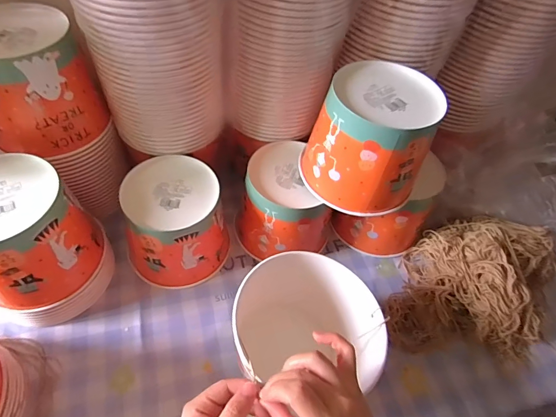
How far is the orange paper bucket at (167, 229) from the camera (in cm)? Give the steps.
Opposite edges: (174, 154), (174, 288)
True span: about 19.8 cm
Apparent span = 288 - 154 = 134 px
Focal length: about 350 px
Distance from the camera = focal length * true span / apparent span = 350 * 19.8 / 134 = 51.7 cm
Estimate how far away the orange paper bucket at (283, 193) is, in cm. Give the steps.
Opposite edges: (283, 140), (283, 252)
True span: about 17.6 cm
Apparent span = 252 - 140 = 112 px
Distance from the camera = focal length * true span / apparent span = 350 * 17.6 / 112 = 55.0 cm
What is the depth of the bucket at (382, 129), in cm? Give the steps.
Opposite edges: (401, 65), (342, 212)
True span: about 20.6 cm
Apparent span = sqrt((401 - 342)^2 + (212 - 65)^2) = 158 px
Distance from the camera = focal length * true span / apparent span = 350 * 20.6 / 158 = 45.6 cm
